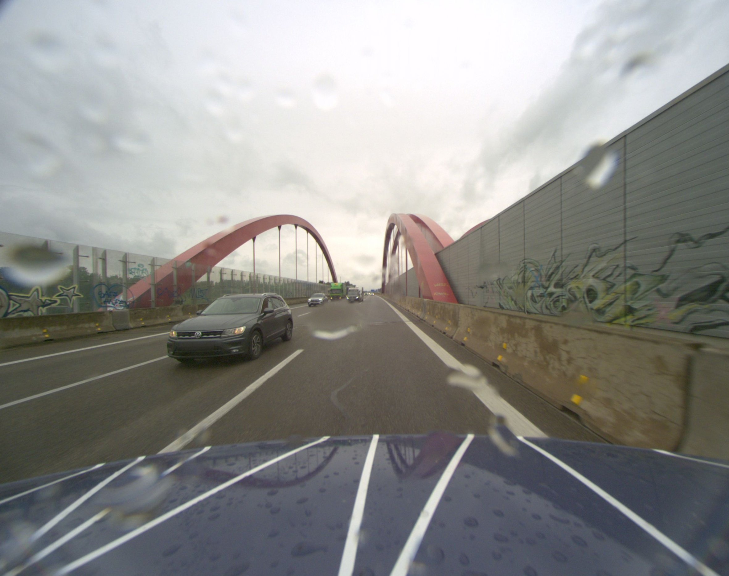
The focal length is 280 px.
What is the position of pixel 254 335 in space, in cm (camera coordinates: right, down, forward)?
(-262, 115, 679)

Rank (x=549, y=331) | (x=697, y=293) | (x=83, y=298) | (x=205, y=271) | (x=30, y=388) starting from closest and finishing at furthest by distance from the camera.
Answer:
(x=697, y=293)
(x=30, y=388)
(x=549, y=331)
(x=83, y=298)
(x=205, y=271)

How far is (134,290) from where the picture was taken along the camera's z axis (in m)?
18.5

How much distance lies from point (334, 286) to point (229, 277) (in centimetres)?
3022

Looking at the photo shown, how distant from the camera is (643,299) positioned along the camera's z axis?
516cm

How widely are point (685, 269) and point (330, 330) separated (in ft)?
35.8

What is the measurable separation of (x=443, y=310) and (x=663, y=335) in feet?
18.7

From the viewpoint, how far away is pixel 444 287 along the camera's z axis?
17.8m

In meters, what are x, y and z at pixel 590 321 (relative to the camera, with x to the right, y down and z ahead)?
(5.43, 0.80, 6.48)

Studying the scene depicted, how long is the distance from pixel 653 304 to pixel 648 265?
725mm

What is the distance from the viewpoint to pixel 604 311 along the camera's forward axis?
6.09 m

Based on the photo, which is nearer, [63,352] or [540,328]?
[540,328]

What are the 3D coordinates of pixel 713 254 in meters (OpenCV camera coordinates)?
(5.36, -0.51, 4.09)

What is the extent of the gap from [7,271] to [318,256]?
65.1 meters

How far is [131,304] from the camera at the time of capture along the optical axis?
56.2 feet

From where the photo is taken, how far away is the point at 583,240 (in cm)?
675

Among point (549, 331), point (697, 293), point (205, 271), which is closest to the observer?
point (697, 293)

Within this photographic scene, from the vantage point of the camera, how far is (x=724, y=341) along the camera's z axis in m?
3.86

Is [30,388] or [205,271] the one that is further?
[205,271]

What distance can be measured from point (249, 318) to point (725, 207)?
357 inches

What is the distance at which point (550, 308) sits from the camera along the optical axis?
8100 millimetres

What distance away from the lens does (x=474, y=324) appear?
655 centimetres

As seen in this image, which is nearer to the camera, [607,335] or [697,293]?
[697,293]
